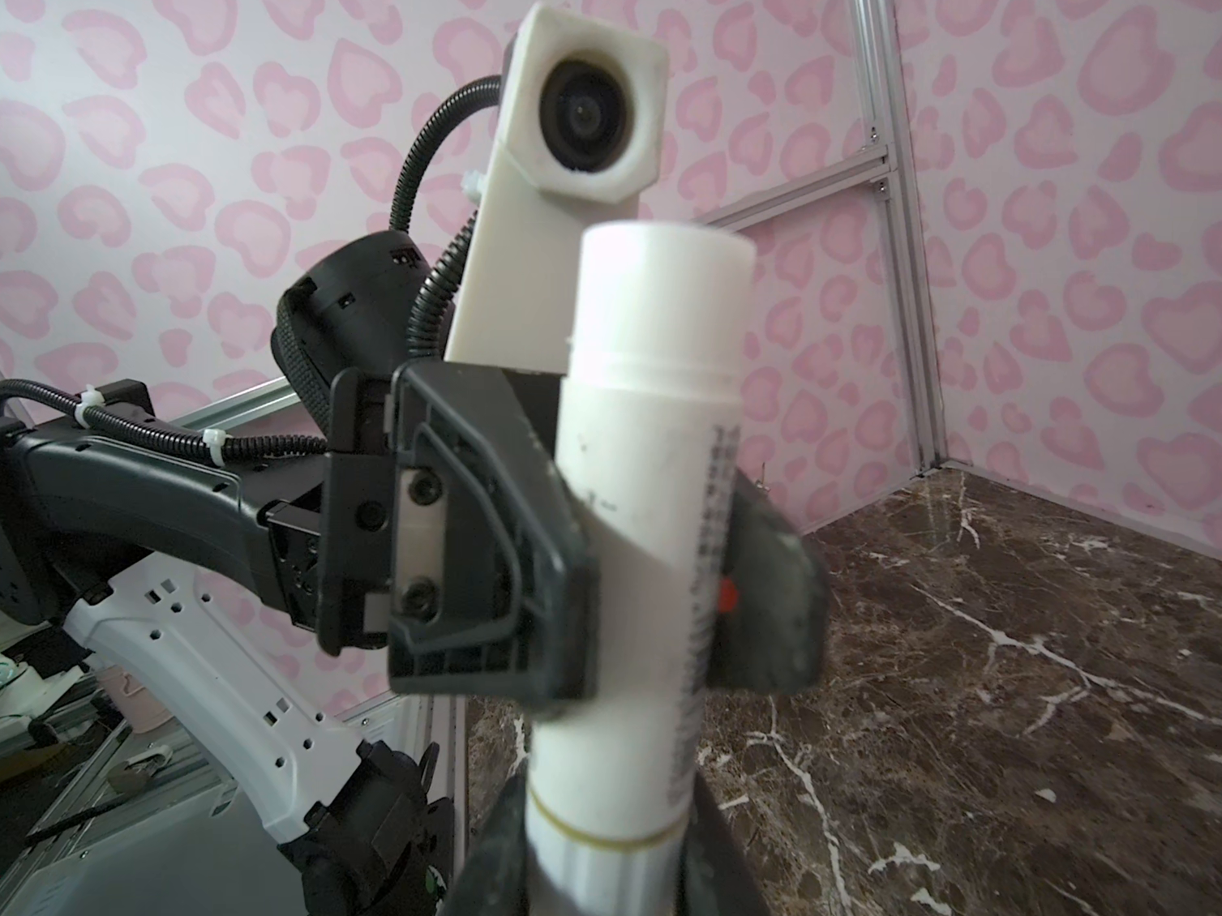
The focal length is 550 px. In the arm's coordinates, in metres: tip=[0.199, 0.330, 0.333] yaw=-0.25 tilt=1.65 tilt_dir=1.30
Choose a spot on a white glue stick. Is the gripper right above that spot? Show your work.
White glue stick: at (648, 395)
Spot straight below the gripper: (591, 761)
Error right in the picture ≈ 0.027 m
Error up in the picture ≈ -0.004 m
Picture right, in the arm's axes = (cos(yaw), sin(yaw)) = (cos(-0.25), sin(-0.25)) = (0.969, -0.247)
Picture up, in the arm's axes = (-sin(yaw), cos(yaw)) = (0.247, 0.969)
Move = error right × picture right + error up × picture up = 0.027 × (0.969, -0.247) + (-0.004) × (0.247, 0.969) = (0.025, -0.011) m
New position = tip + move = (0.199, 0.330) + (0.025, -0.011) = (0.224, 0.319) m
Length of the move = √(0.025² + (-0.011)²) = 0.027 m
Lined up (within 0.02 m)? 0.027 ≥ 0.02, so no
